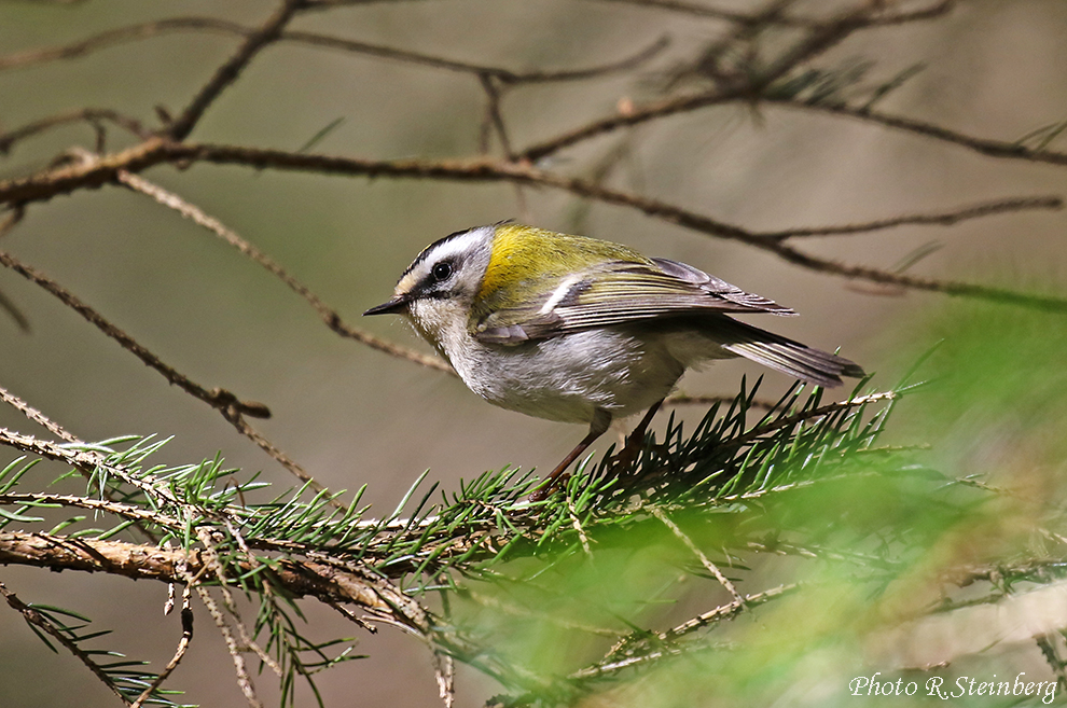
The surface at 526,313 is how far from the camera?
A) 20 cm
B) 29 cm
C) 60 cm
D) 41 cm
A
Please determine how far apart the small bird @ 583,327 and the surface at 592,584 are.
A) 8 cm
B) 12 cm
A
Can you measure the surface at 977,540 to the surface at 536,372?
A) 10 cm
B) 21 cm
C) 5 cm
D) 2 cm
A
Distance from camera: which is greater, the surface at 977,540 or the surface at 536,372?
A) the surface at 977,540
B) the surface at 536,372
B
